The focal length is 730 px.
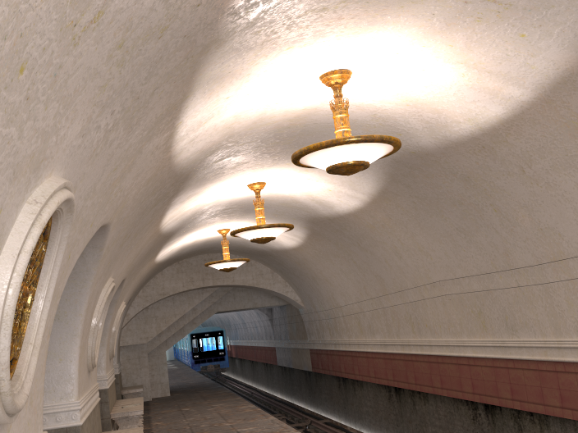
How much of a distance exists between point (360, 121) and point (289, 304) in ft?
53.4

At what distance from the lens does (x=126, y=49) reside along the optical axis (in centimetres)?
346

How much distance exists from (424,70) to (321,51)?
1.17 meters

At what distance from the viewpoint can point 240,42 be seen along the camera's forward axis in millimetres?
5066

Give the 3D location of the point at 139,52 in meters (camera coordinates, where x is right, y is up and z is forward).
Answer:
(-0.76, 0.83, 3.70)

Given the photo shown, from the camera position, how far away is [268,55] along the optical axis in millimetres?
5719

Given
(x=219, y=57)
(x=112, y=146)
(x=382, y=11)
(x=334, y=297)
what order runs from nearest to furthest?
(x=112, y=146)
(x=219, y=57)
(x=382, y=11)
(x=334, y=297)

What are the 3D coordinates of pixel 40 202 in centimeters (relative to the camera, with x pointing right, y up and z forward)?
(-111, 6, 322)

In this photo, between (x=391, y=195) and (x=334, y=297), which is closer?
(x=391, y=195)

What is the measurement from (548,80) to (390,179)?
3938mm

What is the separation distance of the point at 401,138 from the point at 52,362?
4.67 metres

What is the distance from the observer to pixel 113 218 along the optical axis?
21.7ft

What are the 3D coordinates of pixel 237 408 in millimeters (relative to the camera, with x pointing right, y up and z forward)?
(-1170, -4388, 16480)

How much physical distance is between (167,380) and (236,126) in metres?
16.2

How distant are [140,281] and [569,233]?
11.6 m

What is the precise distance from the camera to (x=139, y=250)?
1144cm

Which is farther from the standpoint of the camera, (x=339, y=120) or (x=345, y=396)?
(x=345, y=396)

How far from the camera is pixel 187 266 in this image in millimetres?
20548

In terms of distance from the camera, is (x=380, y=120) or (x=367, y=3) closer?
(x=367, y=3)

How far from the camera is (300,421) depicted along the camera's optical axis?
20.3 metres

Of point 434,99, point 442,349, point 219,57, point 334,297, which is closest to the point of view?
point 219,57

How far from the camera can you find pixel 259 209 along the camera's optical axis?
1136 centimetres

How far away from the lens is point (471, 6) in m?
5.52
